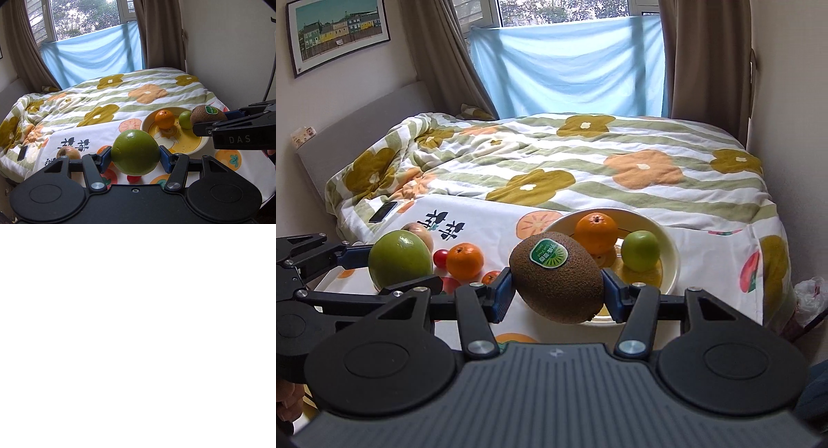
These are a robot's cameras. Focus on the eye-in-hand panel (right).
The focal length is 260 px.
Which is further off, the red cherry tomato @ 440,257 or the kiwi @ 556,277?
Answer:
The red cherry tomato
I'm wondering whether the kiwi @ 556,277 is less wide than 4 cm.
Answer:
No
